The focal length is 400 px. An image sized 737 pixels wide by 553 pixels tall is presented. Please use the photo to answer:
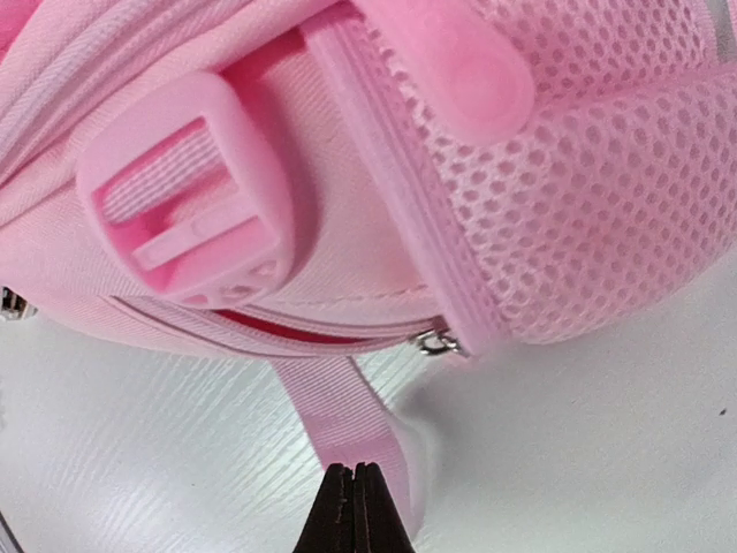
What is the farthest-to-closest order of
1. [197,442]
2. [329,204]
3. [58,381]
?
[58,381] → [197,442] → [329,204]

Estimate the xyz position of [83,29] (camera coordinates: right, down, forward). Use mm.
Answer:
(-44, -40, 44)

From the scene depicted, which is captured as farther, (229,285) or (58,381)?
(58,381)

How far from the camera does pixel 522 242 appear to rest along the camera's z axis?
57 millimetres

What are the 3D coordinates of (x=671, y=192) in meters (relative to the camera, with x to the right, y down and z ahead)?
(0.051, -0.014, 0.051)

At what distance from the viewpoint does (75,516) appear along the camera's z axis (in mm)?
169

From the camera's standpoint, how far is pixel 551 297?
0.200 ft

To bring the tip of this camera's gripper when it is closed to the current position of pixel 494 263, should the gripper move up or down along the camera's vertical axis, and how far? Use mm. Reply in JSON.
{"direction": "up", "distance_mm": 53}

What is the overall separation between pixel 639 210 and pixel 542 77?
2.7 cm

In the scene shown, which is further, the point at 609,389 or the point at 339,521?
the point at 609,389

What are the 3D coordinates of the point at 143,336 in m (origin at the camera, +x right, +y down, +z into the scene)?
(-0.060, 0.016, 0.098)

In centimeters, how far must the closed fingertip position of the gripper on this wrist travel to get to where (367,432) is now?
2.9

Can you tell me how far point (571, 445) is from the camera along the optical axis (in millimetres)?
109

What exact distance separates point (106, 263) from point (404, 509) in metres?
0.116

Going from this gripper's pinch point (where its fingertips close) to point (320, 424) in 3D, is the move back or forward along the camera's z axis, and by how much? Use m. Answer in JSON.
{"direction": "forward", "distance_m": 0.035}

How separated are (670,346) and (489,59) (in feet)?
0.379

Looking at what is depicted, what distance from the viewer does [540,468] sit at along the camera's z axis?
111 mm

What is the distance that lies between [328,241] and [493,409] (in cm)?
8.5

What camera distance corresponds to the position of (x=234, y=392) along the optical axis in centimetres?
14.0

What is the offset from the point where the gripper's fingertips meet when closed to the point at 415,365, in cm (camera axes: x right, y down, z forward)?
(1.5, -2.3, 3.0)

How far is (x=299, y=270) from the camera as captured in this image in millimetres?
69

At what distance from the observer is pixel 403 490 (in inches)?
4.68

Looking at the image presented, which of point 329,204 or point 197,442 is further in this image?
point 197,442

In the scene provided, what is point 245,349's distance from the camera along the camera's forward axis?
3.91 inches

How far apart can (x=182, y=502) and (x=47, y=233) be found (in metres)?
0.137

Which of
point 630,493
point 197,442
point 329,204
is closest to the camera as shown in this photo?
point 329,204

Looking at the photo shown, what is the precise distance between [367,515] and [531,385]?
0.231 ft
